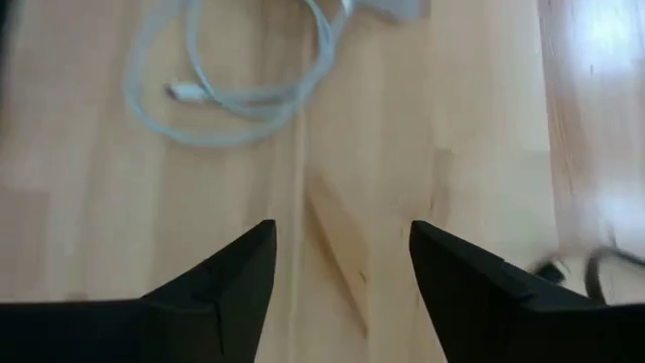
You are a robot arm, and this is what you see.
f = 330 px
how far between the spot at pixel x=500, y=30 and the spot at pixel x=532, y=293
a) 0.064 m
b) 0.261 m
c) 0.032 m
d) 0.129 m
b
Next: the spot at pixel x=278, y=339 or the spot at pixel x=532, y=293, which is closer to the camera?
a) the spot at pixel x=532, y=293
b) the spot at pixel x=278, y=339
a
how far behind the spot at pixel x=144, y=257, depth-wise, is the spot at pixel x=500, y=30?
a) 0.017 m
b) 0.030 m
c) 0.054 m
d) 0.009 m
c
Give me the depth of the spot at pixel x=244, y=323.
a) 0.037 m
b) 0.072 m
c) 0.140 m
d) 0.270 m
b
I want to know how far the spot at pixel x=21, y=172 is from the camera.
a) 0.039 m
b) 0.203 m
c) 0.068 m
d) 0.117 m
b
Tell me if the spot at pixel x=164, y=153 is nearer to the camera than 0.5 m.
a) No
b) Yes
b
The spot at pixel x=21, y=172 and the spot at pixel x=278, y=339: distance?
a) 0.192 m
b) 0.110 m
a
